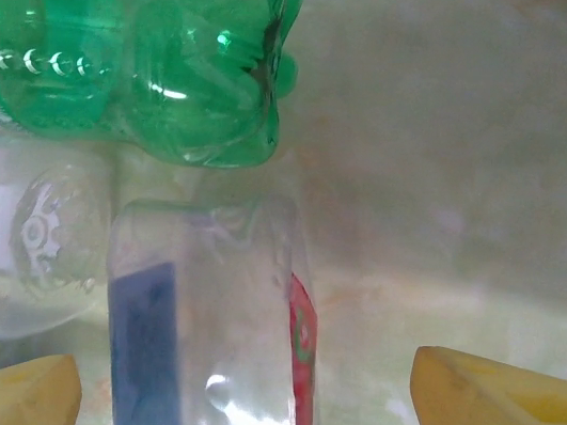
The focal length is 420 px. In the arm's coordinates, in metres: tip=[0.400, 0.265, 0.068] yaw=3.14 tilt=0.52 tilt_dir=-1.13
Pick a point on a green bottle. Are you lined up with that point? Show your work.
Green bottle: pixel (144, 48)
Spot straight below the gripper: (244, 371)
Offset right in the image: about -0.020 m
Offset up in the image: about 0.073 m
Image right, in the arm's axes = (cos(yaw), sin(yaw)) = (cos(3.14), sin(3.14)) = (-1.000, 0.002)
Image up, in the arm's axes = (-sin(yaw), cos(yaw)) = (-0.002, -1.000)
Move = offset right * image right + offset up * image up = -0.020 * (-1.000, 0.002) + 0.073 * (-0.002, -1.000) = (0.020, -0.073) m
New position = tip + move = (0.400, 0.265) + (0.020, -0.073) = (0.420, 0.192) m
Distance to move = sqrt(0.020^2 + (-0.073)^2) = 0.076 m
Lined up (within 0.02 m)? 0.076 >= 0.02, so no
